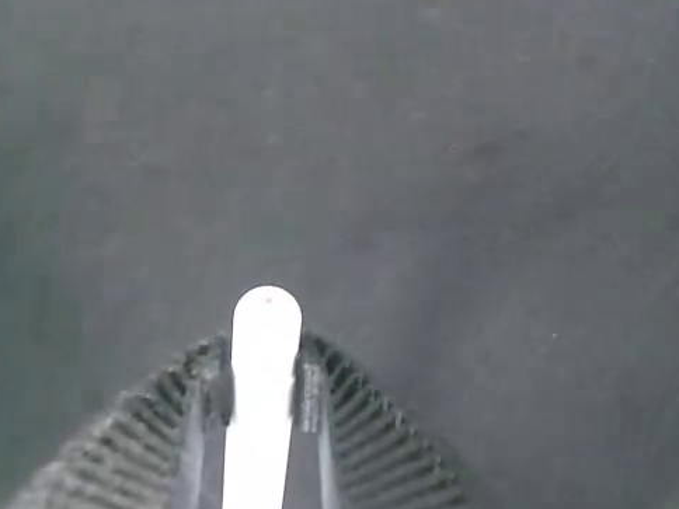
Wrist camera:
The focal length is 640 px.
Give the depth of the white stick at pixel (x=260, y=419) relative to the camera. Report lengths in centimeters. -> Roughly 12.4 cm.
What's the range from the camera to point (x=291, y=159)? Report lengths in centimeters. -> It's roughly 20.4 cm from the lens.
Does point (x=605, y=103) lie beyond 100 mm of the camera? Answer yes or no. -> Yes
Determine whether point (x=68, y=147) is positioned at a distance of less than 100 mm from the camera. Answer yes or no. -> No
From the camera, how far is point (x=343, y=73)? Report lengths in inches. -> 7.9 in, roughly.
